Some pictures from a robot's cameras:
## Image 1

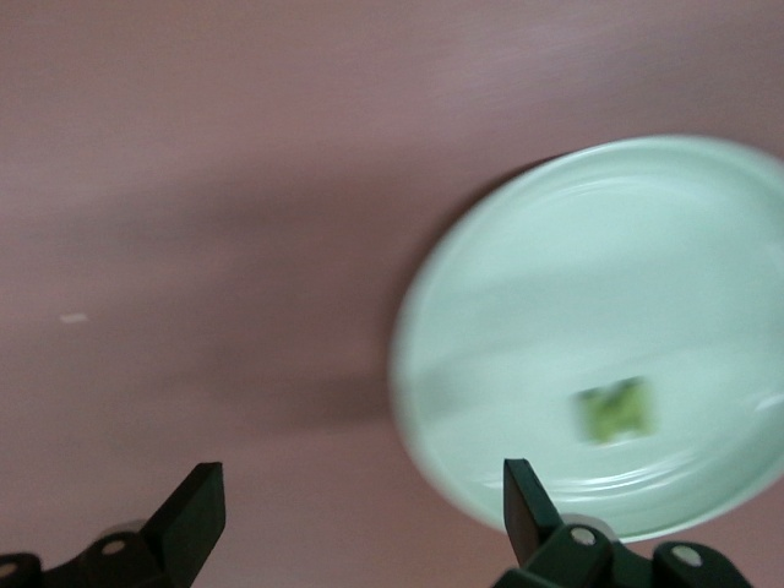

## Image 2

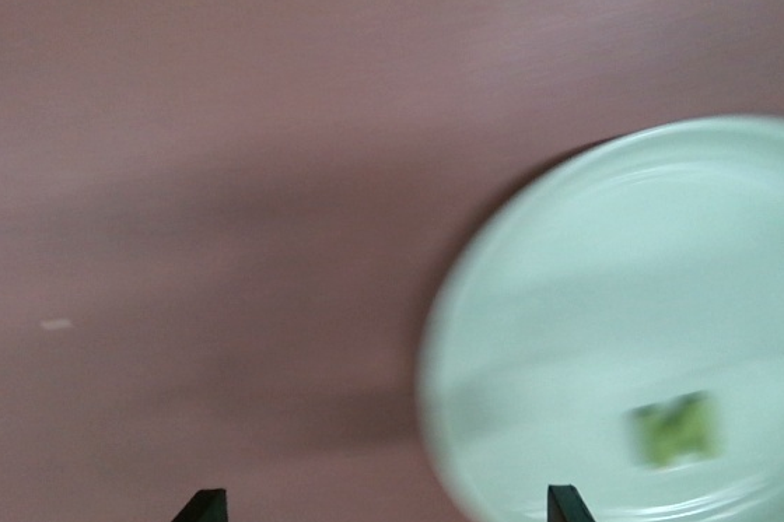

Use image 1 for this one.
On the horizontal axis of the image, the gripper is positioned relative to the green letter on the left.
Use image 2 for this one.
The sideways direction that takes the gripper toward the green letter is right.
